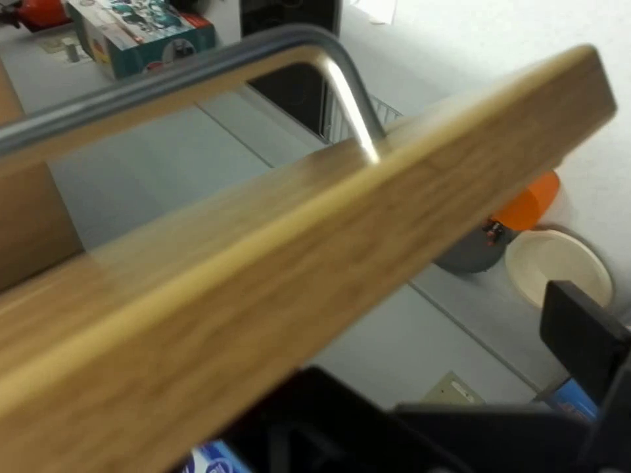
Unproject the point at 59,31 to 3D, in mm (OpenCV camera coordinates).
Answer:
(-763, -613, 1437)

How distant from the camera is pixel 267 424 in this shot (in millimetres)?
98

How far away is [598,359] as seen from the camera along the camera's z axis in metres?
0.128

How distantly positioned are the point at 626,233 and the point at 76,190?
100.3cm

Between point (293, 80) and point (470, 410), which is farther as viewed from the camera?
point (293, 80)

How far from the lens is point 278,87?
1086mm

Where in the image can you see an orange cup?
(529, 200)

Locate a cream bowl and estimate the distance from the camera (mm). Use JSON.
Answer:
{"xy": [556, 263], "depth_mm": 744}

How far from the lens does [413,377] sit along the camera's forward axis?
78.1 cm

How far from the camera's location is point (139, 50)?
111.6 centimetres

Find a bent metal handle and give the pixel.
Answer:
(156,92)

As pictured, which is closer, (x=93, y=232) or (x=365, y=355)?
(x=365, y=355)

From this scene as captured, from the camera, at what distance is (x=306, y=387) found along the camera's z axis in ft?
0.307

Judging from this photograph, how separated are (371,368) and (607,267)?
14.97 inches

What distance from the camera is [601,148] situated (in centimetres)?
61.4

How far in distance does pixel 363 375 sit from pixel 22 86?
45.15 inches

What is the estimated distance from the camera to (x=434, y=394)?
764 millimetres

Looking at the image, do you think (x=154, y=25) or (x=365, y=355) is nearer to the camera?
(x=365, y=355)

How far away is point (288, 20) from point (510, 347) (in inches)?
29.07

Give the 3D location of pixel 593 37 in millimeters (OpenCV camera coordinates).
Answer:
(322, -231, 560)

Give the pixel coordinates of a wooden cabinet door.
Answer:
(261, 289)
